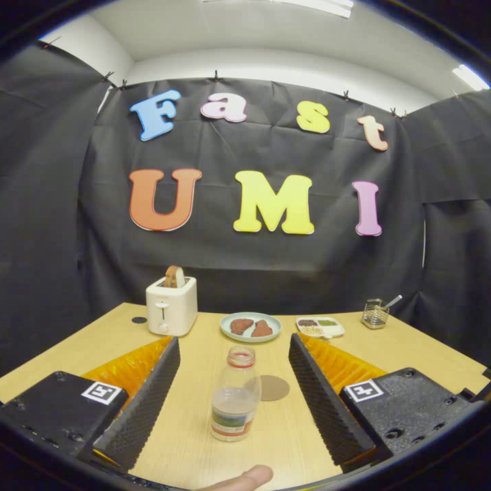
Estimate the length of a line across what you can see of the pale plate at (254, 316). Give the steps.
Physical size ≈ 19.8 cm
Edge pixels: (220, 327), (281, 327)
Size in pixels = 281 - 220 = 61 px
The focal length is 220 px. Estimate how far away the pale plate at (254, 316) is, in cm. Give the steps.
Depth = focal length × physical size / size in pixels = 220 × 19.8 / 61 = 71.4 cm
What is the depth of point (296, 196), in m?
0.913
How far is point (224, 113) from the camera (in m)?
0.902
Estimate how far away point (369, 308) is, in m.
0.721
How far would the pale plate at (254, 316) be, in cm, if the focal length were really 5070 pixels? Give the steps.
Depth = focal length × physical size / size in pixels = 5070 × 19.8 / 61 = 1645.7 cm
